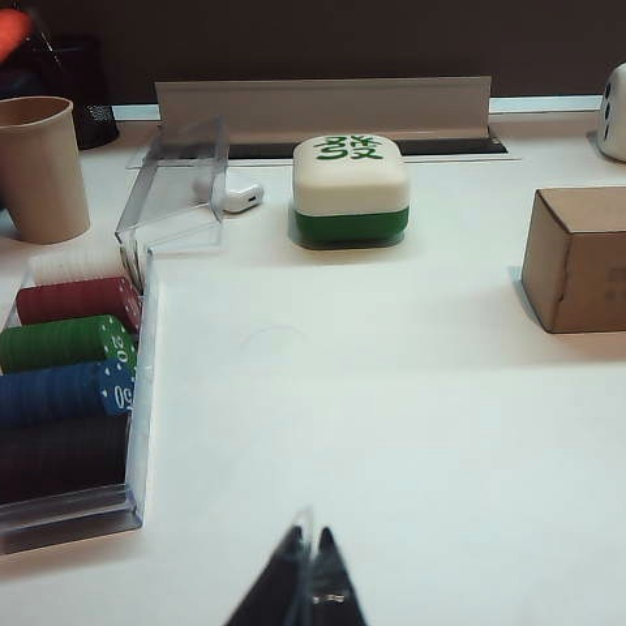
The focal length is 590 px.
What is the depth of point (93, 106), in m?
0.62
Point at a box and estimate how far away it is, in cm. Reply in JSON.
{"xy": [620, 257], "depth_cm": 33.0}
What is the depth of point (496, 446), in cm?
28.4
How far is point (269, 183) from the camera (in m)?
0.55
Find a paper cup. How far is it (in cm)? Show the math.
Location: (25, 140)
Edges: (14, 99), (35, 243)
Apparent span = sqrt((35 - 14)^2 + (243 - 99)^2) = 146 px
Physical span: about 10.7 cm
Depth = focal length * physical span / apparent span = 590 * 10.7 / 146 = 43.2 cm
